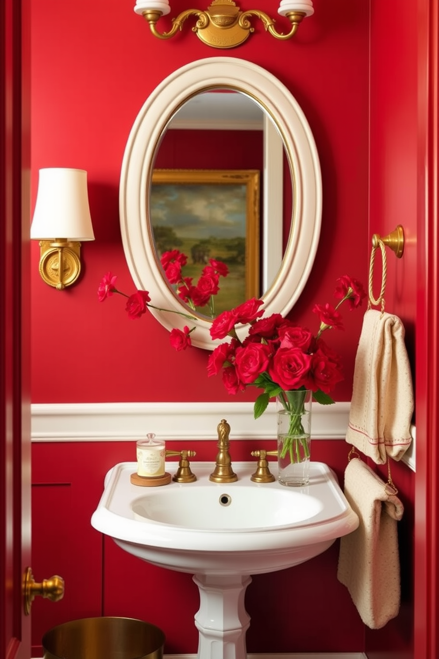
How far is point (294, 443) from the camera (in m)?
2.027
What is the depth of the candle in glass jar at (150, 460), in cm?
205.5
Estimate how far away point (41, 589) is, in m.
1.011
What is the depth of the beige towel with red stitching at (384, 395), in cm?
185.7
